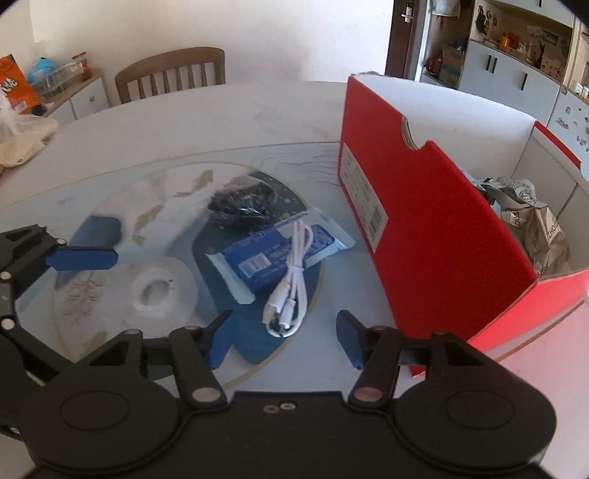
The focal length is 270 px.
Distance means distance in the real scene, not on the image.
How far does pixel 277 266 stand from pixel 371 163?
9.6cm

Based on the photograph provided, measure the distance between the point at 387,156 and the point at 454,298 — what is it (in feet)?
0.310

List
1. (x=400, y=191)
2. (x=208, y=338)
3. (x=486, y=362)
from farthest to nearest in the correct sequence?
(x=400, y=191) → (x=208, y=338) → (x=486, y=362)

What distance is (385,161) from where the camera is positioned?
157 mm

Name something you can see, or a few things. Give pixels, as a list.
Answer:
- white cable [291,280]

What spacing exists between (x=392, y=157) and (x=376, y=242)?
0.202 ft

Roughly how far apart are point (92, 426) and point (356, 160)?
8.74 inches

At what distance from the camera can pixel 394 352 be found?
76 millimetres

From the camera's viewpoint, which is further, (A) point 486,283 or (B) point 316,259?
(B) point 316,259

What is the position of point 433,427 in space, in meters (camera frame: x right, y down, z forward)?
(0.029, 0.036, 0.042)

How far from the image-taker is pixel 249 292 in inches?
6.77

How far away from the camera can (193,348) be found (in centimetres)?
7.9

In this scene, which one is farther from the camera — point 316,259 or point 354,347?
point 316,259

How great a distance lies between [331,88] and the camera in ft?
1.144

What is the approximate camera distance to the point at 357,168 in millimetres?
207

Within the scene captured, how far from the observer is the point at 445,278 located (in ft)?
0.366

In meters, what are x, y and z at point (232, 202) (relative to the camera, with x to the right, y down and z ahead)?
(-0.048, -0.040, 0.212)

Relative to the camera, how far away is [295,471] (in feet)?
0.118
